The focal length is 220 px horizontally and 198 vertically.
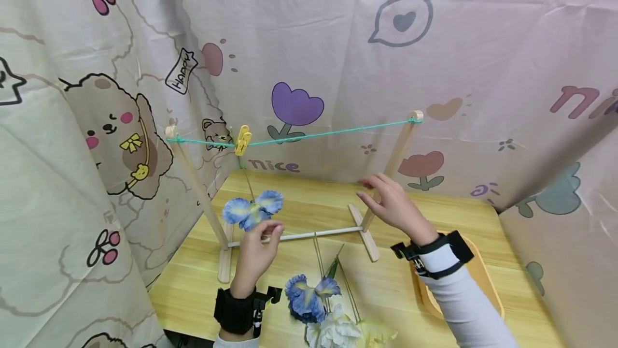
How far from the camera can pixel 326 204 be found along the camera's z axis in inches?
31.38

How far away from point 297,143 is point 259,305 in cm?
51.1

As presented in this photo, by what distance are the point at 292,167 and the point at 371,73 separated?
1.521ft

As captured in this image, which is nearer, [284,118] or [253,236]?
[253,236]

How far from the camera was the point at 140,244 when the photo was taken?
1.736 feet

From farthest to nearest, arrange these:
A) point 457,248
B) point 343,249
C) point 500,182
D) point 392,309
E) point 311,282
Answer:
point 500,182
point 343,249
point 311,282
point 392,309
point 457,248

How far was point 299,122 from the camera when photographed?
0.650m

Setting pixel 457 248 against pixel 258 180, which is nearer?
pixel 457 248

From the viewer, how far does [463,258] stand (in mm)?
331

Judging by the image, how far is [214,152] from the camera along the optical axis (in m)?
0.780

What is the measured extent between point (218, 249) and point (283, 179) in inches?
14.02

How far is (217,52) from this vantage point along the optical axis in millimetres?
509

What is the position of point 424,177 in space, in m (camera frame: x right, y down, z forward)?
(0.407, 0.010, 0.761)

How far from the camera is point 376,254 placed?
2.120 ft

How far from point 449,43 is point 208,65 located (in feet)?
1.736

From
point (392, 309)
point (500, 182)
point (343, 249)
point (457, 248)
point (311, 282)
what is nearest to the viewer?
point (457, 248)

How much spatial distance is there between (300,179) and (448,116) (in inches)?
21.05

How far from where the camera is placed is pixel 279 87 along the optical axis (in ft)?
1.867

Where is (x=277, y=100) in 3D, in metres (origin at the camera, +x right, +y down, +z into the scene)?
(-0.076, -0.223, 0.599)

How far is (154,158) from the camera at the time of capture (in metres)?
0.525

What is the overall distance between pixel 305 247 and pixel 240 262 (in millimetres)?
309

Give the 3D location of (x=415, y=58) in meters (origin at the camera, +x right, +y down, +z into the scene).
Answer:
(0.229, -0.268, 0.462)

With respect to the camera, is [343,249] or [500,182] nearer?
[343,249]
